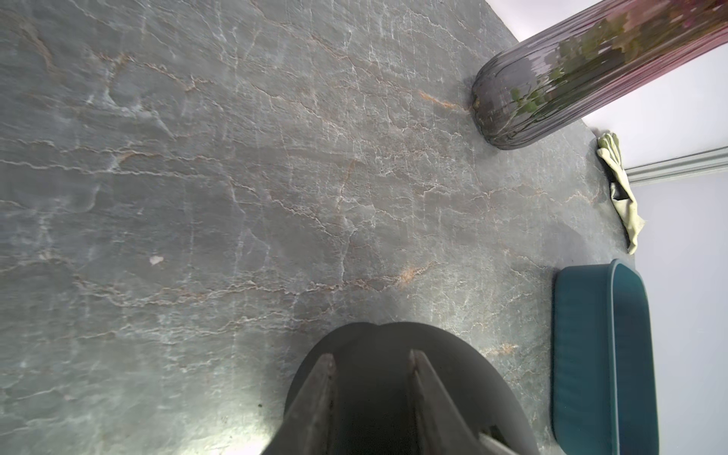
Input: Lateral shift needed to align the end effector with the blue tray seen at x=605, y=402 in centimetres?
Output: right 25.5
Input: Determine the axial distance between the fingertips and the blue tray seen at x=605, y=402. In centimetres, please.
Output: 10.1
Input: What is the up/down distance the TCP must travel in the tool frame to align with the blue tray seen at x=605, y=402 in centimetres?
Output: down 19.4
